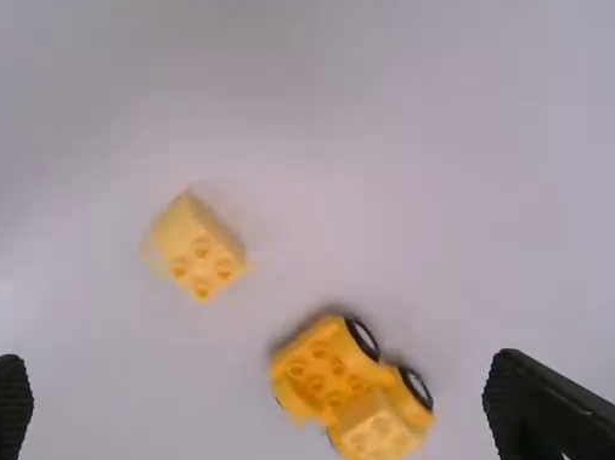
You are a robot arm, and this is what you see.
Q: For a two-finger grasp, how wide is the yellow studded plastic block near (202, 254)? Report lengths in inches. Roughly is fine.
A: About 2in
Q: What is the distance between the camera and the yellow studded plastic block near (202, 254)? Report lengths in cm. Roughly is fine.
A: About 23cm
